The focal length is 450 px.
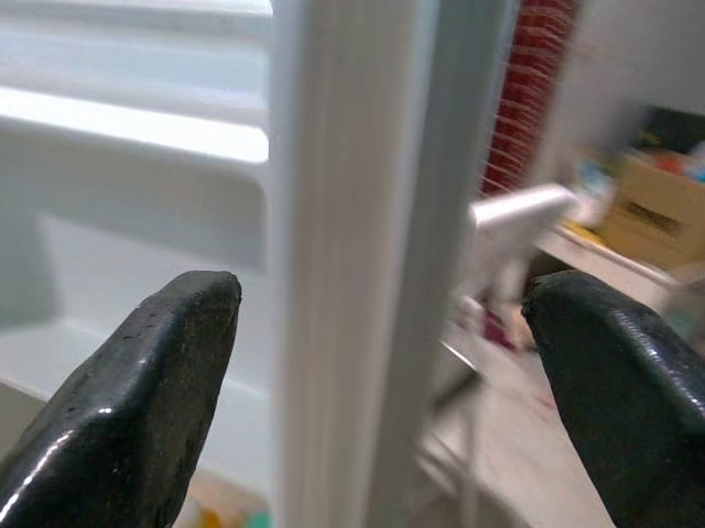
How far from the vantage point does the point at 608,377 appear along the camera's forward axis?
7.3 centimetres

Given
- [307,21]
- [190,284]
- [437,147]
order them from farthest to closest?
[437,147]
[307,21]
[190,284]

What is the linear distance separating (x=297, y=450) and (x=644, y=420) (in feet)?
0.62

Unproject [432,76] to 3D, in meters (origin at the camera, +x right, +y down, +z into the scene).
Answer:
(0.030, -0.069, 0.167)

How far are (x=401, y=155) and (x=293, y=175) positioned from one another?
49 millimetres

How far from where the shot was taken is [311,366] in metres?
0.20

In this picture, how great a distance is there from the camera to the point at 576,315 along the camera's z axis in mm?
82

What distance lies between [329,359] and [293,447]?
51 mm

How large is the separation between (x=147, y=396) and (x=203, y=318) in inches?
0.84

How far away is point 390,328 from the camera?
22.1 centimetres

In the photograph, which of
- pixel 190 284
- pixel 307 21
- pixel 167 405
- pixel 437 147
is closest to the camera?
pixel 167 405

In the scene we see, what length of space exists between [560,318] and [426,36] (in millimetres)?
118

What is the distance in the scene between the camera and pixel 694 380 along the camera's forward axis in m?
0.06

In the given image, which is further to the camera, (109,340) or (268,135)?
(268,135)

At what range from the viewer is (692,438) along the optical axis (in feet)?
0.19

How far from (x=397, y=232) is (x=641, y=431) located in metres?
0.14

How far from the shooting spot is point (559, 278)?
9.3 centimetres

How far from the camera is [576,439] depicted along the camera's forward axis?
8.2cm

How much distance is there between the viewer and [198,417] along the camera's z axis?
3.05 inches

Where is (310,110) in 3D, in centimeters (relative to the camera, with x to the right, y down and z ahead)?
(-1.4, -4.8, 14.6)

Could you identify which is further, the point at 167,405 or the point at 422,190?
the point at 422,190

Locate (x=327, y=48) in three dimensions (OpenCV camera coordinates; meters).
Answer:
(-0.008, -0.066, 0.140)
